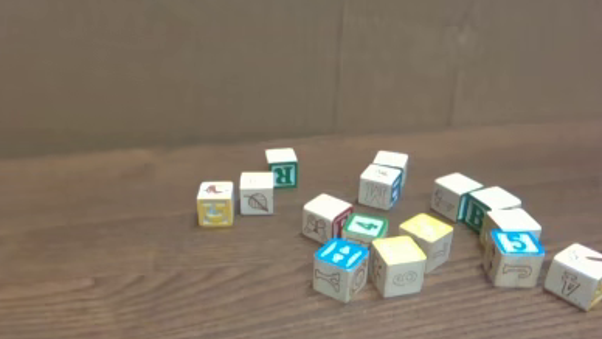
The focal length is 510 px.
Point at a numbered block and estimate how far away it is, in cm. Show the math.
Position in the image: (396, 254)
Opposite edges: (398, 237), (398, 294)
Span in pixels = 294 - 237 = 57 px
Real span: about 4.2 cm
Depth = focal length * real span / span in pixels = 510 * 4.2 / 57 = 37.6 cm
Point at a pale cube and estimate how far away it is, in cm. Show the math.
Position in the image: (432, 232)
Opposite edges: (418, 215), (445, 260)
Span in pixels = sqrt((445 - 418)^2 + (260 - 215)^2) = 52 px
Real span: about 4.0 cm
Depth = focal length * real span / span in pixels = 510 * 4.0 / 52 = 39.2 cm
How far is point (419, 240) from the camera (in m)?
0.379
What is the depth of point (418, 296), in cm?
36.6
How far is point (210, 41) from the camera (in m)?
0.579
